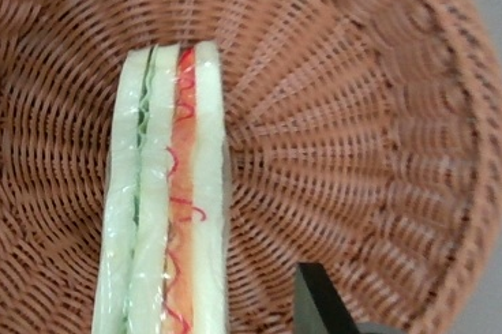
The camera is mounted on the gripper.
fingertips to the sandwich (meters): 0.05
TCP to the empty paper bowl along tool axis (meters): Empty paper bowl not found.
